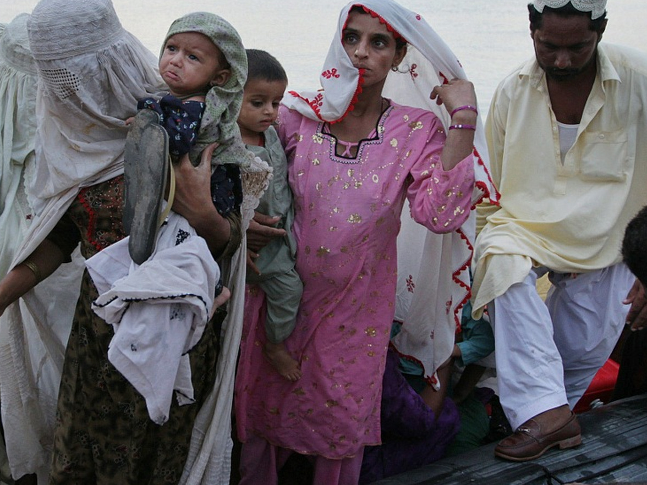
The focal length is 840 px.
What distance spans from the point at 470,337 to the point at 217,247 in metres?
1.42

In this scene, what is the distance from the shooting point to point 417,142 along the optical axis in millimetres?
2623

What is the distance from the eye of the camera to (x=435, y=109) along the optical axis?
283 cm

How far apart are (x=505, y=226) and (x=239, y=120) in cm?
115

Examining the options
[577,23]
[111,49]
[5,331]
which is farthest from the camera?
[577,23]

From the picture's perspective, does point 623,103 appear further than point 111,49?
Yes

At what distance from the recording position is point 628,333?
363 cm

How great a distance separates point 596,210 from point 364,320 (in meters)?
1.06

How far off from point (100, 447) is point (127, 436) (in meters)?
0.08

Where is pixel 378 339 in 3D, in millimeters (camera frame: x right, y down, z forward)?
(176, 311, 2705)

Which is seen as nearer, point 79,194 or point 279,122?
point 79,194

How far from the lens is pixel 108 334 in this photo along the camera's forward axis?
210cm

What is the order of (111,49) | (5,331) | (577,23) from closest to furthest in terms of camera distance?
(111,49), (5,331), (577,23)

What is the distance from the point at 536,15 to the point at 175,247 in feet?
5.68

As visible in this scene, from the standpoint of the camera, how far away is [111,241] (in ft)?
7.22

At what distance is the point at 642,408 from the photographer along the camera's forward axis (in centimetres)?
316

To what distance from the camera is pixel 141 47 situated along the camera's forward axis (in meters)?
2.17

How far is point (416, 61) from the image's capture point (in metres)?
2.80

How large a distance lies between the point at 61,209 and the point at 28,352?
0.55 metres

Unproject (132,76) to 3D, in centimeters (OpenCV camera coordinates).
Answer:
(-48, -42, 213)

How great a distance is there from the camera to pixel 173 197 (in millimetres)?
1954

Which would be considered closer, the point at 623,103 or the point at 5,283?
the point at 5,283

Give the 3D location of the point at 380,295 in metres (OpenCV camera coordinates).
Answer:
(0.18, 0.17, 2.70)
